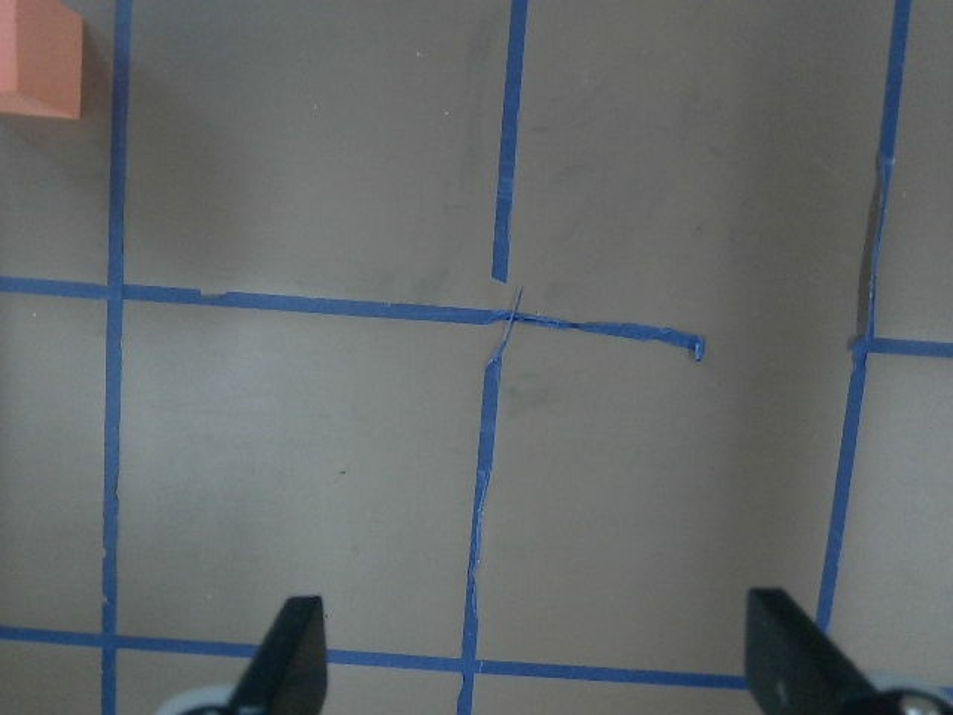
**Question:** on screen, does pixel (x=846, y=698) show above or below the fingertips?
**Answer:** below

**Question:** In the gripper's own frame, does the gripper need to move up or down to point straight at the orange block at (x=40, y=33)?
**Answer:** up

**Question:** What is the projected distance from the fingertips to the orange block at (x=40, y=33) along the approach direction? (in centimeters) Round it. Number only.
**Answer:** 25

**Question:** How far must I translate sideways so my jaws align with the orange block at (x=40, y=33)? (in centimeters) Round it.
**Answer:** left: 26

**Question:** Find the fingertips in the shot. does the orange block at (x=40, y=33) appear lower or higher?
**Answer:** higher

